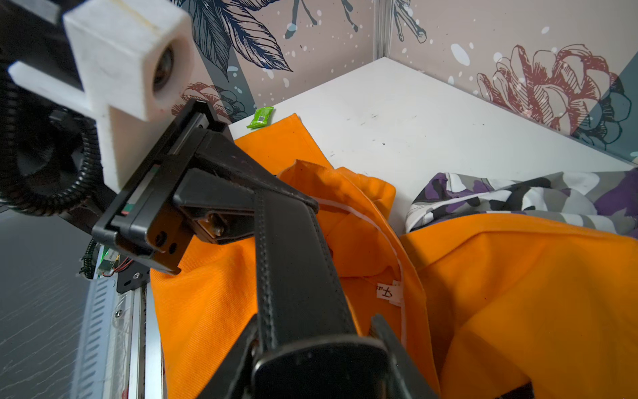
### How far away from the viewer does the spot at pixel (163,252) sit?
13.3 centimeters

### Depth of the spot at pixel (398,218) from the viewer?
36.4 centimeters

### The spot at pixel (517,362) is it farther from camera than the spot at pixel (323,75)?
No

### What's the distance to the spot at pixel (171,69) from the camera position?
8.6 centimeters

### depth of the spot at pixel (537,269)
20.7 centimeters

